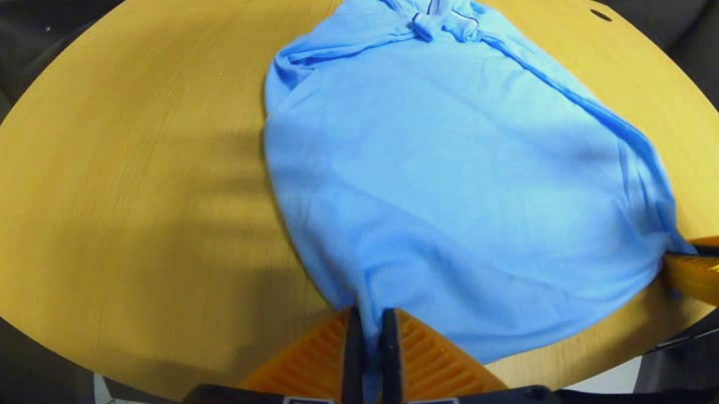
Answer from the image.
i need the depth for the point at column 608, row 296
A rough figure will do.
0.14 meters
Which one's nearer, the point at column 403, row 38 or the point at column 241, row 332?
The point at column 241, row 332
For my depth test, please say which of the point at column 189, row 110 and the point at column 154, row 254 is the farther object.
The point at column 189, row 110
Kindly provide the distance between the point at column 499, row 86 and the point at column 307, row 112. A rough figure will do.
0.16 meters
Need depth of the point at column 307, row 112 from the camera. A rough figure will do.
0.20 meters
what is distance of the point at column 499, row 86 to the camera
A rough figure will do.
0.23 meters
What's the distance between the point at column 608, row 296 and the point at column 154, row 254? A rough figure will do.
0.26 meters
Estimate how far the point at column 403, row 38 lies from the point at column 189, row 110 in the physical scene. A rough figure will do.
0.20 meters
